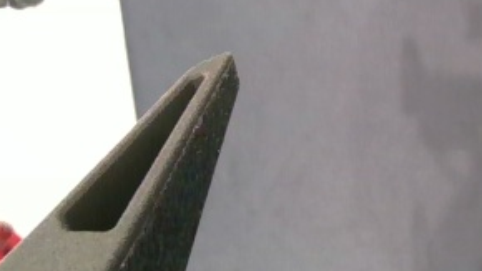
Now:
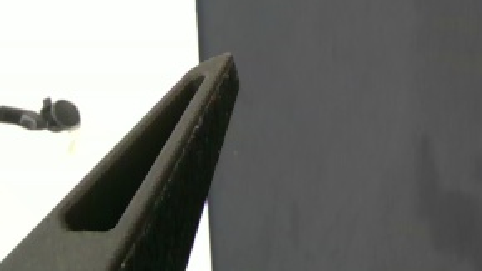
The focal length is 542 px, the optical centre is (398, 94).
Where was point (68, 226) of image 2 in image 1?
on the gripper
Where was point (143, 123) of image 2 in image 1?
on the gripper
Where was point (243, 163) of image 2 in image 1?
hidden
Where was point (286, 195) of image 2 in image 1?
[224, 144]
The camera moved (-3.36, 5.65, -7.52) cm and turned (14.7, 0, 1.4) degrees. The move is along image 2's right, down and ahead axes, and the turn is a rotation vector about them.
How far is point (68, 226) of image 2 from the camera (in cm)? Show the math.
Same point in image 1: it moves with the camera, so can't triangulate
Depth ≈ 7.7 cm
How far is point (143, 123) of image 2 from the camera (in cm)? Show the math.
Same point in image 1: it moves with the camera, so can't triangulate
Depth ≈ 9.5 cm
